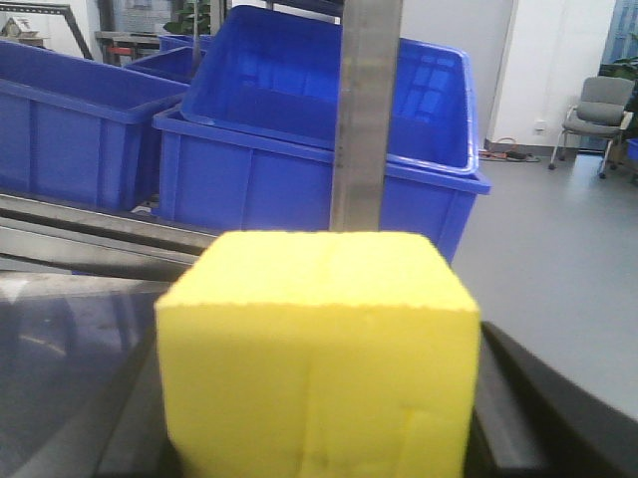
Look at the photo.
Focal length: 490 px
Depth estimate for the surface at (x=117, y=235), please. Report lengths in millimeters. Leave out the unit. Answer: 694
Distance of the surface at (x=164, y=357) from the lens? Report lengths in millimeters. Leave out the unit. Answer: 77
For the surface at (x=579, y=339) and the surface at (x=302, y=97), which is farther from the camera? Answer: surface at (x=579, y=339)
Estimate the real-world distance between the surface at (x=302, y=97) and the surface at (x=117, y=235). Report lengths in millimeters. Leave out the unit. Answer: 447
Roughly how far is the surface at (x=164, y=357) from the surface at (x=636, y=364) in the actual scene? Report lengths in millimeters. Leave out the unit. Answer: 2088
